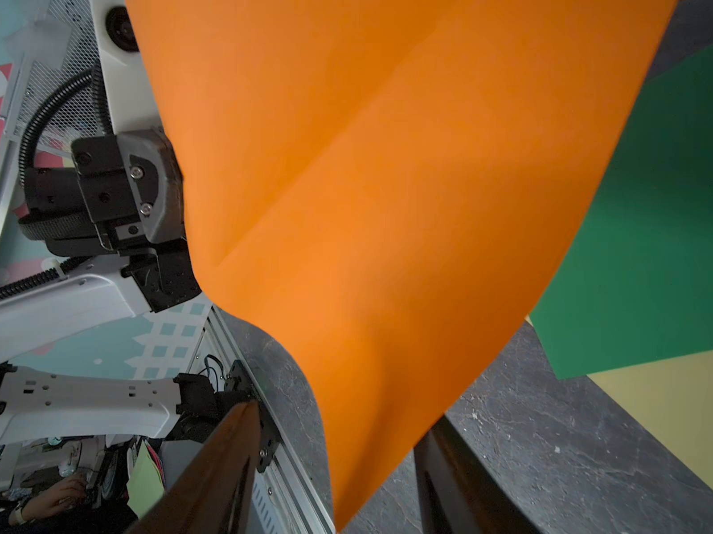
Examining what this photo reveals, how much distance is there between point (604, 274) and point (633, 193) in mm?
65

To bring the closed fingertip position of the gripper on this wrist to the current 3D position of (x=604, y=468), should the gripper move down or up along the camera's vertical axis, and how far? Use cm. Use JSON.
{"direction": "down", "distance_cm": 9.0}

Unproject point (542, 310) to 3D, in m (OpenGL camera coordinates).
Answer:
(0.164, -0.036, -0.285)

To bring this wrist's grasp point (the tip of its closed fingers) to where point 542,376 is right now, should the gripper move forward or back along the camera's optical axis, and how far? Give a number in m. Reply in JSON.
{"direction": "forward", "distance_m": 0.180}

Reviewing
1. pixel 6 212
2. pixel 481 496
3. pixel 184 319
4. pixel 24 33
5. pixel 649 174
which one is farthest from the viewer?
pixel 184 319

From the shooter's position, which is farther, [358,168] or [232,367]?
[232,367]

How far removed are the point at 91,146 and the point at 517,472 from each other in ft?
1.289

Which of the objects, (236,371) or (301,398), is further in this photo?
(236,371)

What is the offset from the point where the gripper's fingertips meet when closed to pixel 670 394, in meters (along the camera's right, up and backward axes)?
(0.222, -0.033, -0.132)

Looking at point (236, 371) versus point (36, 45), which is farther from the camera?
point (236, 371)

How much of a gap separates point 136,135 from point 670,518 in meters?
0.404

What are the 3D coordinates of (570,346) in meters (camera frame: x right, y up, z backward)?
(0.176, -0.061, -0.268)

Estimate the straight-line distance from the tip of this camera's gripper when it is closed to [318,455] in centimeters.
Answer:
38.0

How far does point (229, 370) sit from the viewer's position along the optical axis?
627 millimetres

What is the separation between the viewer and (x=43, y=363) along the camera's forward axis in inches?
22.09

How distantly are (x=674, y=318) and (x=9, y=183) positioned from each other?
32.49 inches

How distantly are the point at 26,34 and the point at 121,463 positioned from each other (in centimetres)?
112.8

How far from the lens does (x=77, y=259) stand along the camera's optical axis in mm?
266

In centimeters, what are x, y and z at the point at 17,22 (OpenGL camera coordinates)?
(-50.9, 34.2, -39.2)

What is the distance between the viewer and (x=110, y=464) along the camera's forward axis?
96.3 cm

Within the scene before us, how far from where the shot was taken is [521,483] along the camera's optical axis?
271 millimetres

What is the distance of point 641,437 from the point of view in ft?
0.764

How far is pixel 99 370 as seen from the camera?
633 millimetres

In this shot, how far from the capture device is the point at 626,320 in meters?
0.249

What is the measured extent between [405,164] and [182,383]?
503 millimetres

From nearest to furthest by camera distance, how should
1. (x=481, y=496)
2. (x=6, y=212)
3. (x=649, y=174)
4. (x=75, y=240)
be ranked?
(x=481, y=496), (x=75, y=240), (x=649, y=174), (x=6, y=212)

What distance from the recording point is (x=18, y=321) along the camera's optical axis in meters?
0.244
